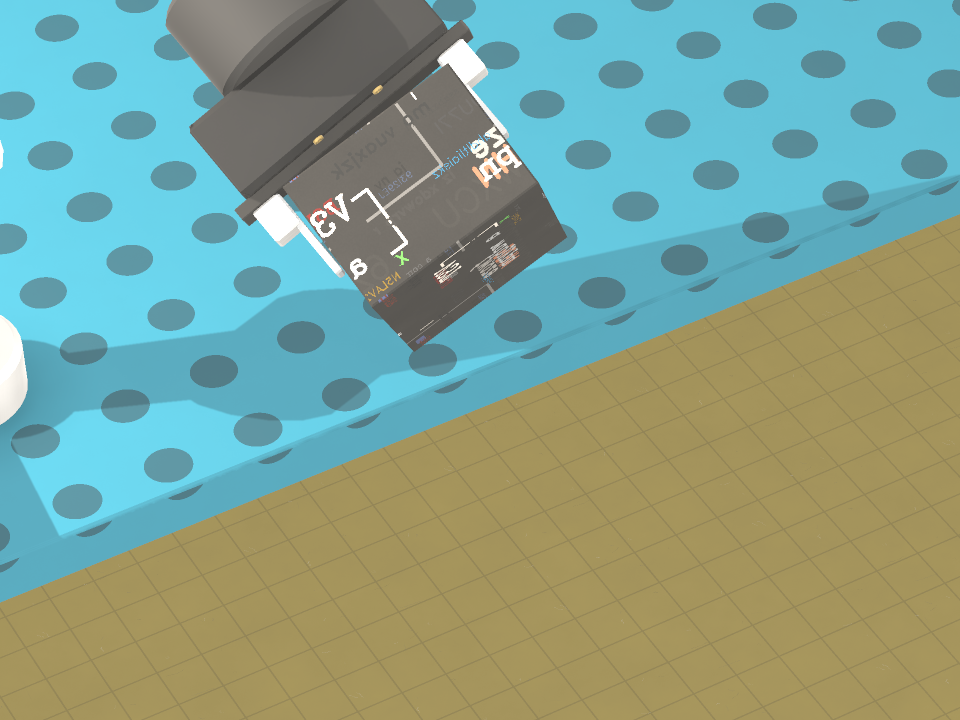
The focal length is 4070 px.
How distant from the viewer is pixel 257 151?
1784mm

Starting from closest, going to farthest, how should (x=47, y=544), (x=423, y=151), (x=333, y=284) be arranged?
(x=423, y=151), (x=47, y=544), (x=333, y=284)

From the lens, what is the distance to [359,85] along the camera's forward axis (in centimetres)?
178.3

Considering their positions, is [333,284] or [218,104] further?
[333,284]

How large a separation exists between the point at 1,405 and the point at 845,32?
56.8 cm

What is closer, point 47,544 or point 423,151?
point 423,151

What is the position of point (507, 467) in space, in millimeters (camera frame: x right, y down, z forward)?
(22, 85, 3220)

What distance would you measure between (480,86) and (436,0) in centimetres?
8.6

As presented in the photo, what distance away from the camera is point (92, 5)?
2.436m

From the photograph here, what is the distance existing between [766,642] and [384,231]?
141.3cm

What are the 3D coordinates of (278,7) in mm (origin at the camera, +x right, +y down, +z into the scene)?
(-88, -153, 1768)

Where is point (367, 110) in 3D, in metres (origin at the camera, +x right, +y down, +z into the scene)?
(-0.049, -0.109, 1.786)

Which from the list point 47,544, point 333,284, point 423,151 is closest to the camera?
point 423,151

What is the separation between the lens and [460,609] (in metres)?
3.108

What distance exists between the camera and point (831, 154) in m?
2.314

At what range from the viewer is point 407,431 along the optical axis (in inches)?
86.28

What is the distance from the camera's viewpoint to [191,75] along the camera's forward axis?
7.822 feet

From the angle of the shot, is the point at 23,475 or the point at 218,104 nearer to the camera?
the point at 218,104

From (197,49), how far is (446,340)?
45.1cm

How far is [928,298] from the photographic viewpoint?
10.996ft

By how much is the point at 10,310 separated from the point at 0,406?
0.313 feet

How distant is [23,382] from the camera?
217.4 cm

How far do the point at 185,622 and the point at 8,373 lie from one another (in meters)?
0.973
